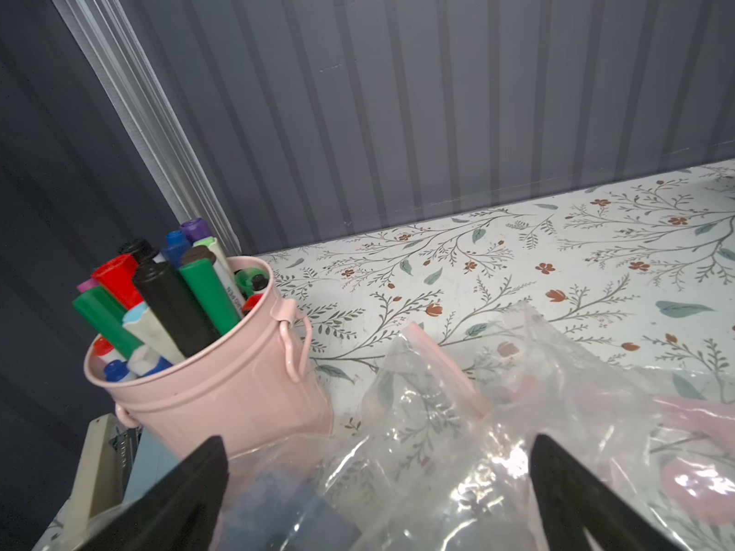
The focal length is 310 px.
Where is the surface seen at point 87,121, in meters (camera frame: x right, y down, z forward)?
(-0.287, -0.148, 0.328)

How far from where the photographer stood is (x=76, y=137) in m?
0.314

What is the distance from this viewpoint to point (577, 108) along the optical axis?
388 mm

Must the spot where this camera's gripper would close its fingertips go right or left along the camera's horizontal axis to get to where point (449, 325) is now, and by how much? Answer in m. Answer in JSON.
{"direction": "right", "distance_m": 0.070}

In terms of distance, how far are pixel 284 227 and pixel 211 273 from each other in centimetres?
37.7

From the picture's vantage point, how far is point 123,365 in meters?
0.140

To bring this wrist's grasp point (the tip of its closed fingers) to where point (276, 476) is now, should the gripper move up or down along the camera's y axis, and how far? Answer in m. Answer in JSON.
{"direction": "down", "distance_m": 0.040}

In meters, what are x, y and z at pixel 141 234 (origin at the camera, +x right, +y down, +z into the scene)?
(-0.261, -0.044, 0.366)

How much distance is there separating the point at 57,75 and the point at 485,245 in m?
0.461

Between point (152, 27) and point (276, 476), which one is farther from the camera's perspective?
point (152, 27)

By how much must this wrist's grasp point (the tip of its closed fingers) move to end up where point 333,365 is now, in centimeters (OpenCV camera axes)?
(-3.2, 2.3, 17.3)

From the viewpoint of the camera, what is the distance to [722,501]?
14.0 centimetres

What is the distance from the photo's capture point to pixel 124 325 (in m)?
0.134

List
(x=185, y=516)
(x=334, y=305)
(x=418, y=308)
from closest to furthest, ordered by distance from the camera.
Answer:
1. (x=185, y=516)
2. (x=418, y=308)
3. (x=334, y=305)

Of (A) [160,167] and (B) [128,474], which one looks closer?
(B) [128,474]

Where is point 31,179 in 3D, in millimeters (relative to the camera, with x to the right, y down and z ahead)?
(-285, -76, 272)

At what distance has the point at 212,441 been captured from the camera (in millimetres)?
91

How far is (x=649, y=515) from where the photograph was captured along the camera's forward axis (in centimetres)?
14.3

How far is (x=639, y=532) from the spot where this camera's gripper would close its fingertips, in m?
0.062

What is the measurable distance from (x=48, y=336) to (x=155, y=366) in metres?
0.208

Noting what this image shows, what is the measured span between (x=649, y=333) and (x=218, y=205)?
51.8cm

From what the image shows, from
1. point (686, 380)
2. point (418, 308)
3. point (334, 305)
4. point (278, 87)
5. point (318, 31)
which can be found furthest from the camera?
point (278, 87)

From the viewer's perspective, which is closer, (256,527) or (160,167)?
(256,527)

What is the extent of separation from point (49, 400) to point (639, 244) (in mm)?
538

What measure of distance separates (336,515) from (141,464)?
12.7 centimetres

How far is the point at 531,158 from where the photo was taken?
424 millimetres

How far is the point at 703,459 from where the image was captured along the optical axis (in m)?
0.154
